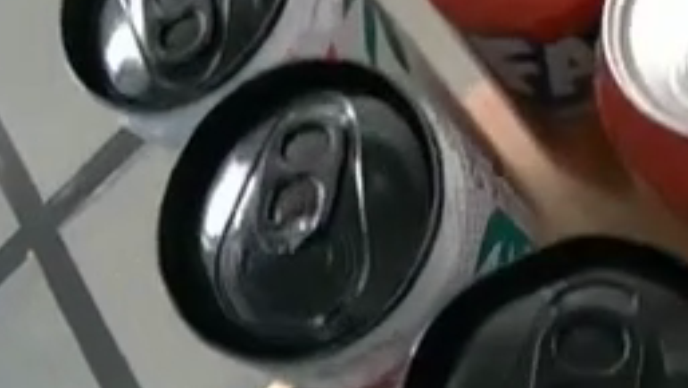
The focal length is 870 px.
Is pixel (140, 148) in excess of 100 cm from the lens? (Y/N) Y
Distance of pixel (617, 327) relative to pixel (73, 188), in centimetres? 180.9 cm
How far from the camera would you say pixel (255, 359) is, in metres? 0.140 m
